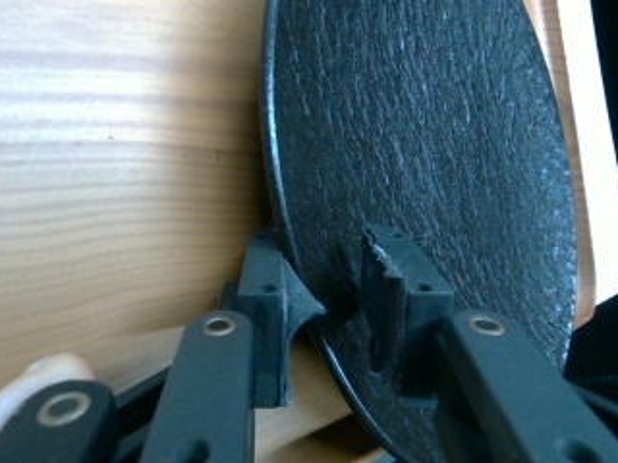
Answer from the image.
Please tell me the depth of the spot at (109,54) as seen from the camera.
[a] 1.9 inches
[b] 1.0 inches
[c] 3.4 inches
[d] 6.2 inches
c
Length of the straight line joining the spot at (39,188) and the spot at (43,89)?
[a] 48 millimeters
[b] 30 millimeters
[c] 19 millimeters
c
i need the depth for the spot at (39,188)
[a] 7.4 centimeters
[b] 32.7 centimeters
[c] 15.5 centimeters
a
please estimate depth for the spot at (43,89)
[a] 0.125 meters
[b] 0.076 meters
b
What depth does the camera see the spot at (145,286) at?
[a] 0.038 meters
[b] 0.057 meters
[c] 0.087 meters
c
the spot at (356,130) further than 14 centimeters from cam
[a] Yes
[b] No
b
